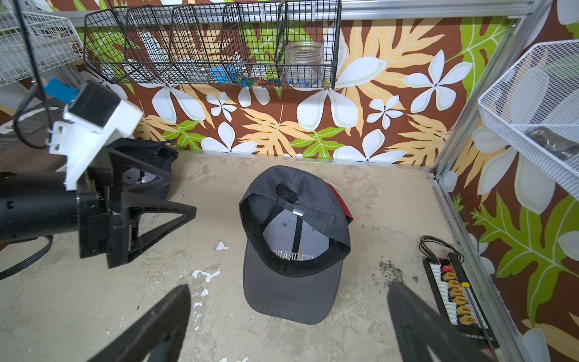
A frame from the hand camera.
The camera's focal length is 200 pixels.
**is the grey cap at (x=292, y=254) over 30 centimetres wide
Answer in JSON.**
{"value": false}

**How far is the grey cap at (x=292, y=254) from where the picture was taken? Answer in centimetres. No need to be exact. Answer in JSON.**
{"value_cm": 40}

